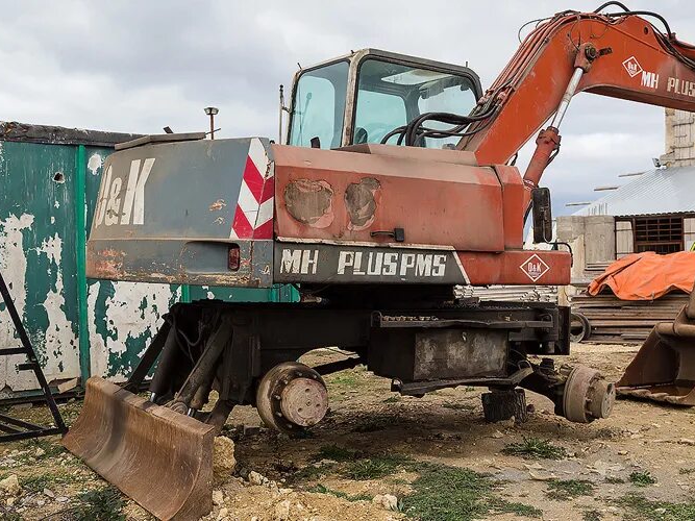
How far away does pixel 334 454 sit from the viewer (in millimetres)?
5693

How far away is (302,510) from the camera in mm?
4228

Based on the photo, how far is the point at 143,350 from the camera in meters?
8.63

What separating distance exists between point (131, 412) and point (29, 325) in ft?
10.5

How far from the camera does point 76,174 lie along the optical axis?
8.30 m

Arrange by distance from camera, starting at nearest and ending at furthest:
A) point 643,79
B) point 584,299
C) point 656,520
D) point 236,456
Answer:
point 656,520 < point 236,456 < point 643,79 < point 584,299

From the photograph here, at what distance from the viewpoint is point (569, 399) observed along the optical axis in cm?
616

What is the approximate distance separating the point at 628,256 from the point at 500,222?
11915 millimetres

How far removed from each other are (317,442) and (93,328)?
330cm

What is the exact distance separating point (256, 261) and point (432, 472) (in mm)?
1890

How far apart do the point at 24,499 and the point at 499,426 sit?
148 inches

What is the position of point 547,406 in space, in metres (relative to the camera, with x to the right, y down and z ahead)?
(1.96, 1.43, 7.70)

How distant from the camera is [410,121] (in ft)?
20.1

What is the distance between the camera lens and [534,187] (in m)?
6.02

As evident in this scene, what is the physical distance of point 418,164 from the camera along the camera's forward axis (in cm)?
520

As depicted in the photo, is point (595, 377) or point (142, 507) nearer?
point (142, 507)

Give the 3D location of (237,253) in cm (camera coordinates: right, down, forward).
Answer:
(-64, -4, 459)

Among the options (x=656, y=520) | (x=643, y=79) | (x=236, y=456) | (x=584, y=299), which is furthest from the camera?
(x=584, y=299)

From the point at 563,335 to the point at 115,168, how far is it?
3.67 m

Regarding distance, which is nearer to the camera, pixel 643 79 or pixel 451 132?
pixel 451 132

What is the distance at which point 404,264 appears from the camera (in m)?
4.98

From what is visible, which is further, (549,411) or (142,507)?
(549,411)

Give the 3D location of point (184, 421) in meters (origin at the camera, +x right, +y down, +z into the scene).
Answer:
(-0.94, 0.93, 4.60)
